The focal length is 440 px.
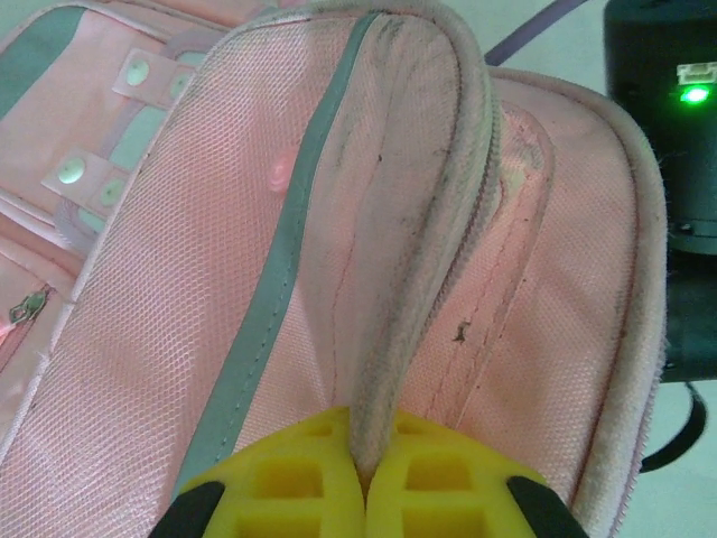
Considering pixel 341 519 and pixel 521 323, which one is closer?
pixel 341 519

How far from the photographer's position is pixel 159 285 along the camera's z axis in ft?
0.46

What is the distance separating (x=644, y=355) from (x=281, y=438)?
6.9cm

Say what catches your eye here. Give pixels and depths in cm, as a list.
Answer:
- backpack [191,258]: 14.2 cm

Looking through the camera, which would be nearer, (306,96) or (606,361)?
(606,361)

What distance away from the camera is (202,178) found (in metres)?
0.15

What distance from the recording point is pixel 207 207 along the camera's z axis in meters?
0.14

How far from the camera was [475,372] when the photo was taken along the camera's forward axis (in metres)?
0.10

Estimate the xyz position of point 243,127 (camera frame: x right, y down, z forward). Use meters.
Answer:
(-0.039, -0.047, 0.149)

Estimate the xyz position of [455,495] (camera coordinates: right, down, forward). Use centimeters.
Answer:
(1.3, 3.1, 6.0)

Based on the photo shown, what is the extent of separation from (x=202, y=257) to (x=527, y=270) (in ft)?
0.32

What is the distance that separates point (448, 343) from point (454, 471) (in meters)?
0.03

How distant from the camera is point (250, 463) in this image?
69 mm

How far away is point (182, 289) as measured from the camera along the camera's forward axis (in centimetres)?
13.9

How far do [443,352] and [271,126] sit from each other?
0.309 ft

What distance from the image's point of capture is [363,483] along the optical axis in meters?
0.07

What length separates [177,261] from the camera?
0.14 meters

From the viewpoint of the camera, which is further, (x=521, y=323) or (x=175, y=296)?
(x=175, y=296)
